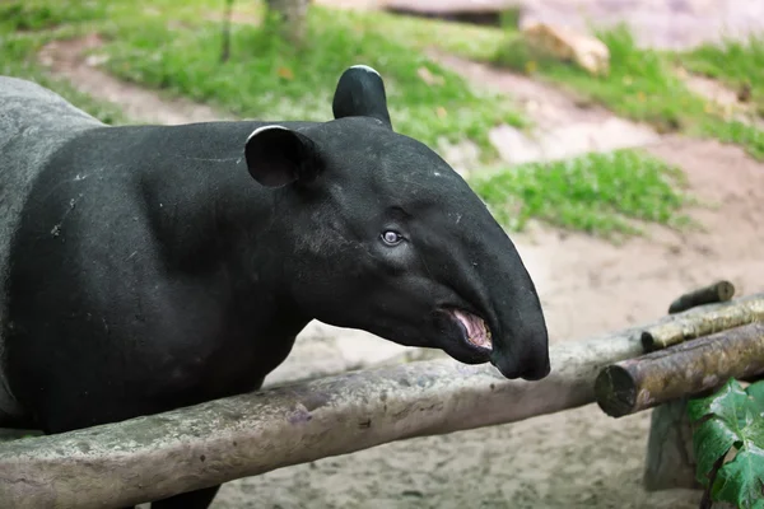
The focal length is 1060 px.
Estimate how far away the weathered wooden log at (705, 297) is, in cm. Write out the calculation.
Edges: (669, 305), (735, 290)
Real size ~ 26.0 cm
Size in the image = sqrt((735 - 669)**2 + (305 - 290)**2) = 68 px
Distance = focal length * real size / size in the image = 1060 * 26.0 / 68 = 405.3 cm
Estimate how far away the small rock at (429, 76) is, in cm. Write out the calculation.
Edges: (417, 69), (443, 84)
Real size ~ 27.7 cm
Size in the image = sqrt((443 - 417)**2 + (84 - 69)**2) = 30 px
Distance = focal length * real size / size in the image = 1060 * 27.7 / 30 = 978.7 cm
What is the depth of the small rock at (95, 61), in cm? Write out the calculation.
Edges: (84, 60), (108, 60)
Real size ~ 19.1 cm
Size in the image = 108 - 84 = 24 px
Distance = focal length * real size / size in the image = 1060 * 19.1 / 24 = 843.6 cm
